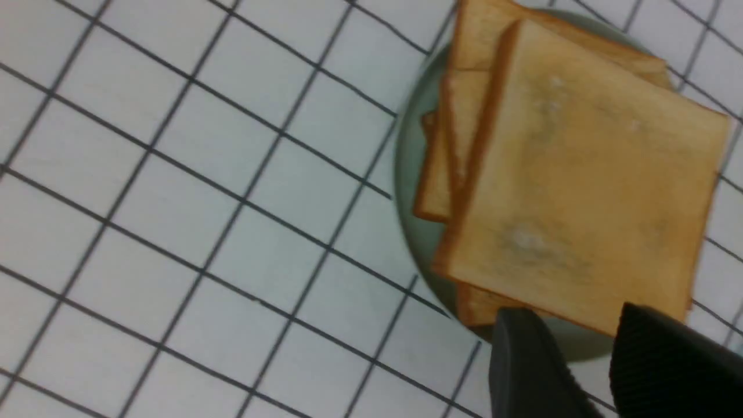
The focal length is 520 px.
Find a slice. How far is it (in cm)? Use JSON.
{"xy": [576, 228], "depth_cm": 22.9}
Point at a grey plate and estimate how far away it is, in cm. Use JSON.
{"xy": [584, 344], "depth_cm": 29.0}
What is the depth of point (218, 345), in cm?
25.6
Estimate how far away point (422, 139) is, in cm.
27.9
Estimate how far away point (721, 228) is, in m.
0.330
